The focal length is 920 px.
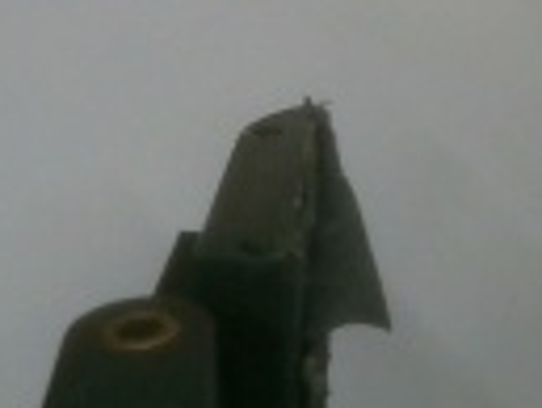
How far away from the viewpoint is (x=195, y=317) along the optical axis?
7.6 cm

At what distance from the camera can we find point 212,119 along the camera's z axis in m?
0.17

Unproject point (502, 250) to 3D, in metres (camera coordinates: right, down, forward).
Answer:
(0.040, 0.008, 0.156)

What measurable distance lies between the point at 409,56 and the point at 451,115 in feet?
0.05

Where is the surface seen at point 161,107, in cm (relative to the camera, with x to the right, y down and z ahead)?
(-1.9, -1.8, 16.8)

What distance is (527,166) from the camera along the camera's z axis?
0.16 meters

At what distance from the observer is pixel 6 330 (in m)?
0.16

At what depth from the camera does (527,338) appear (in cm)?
15.1

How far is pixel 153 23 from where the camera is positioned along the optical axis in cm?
17.4

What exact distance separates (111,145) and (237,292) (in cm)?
9.4

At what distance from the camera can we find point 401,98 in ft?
0.55

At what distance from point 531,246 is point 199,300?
0.09 metres

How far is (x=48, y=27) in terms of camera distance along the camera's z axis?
17.5 cm

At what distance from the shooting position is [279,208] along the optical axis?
86mm

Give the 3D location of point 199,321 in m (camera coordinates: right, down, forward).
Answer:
(-0.005, 0.009, 0.076)
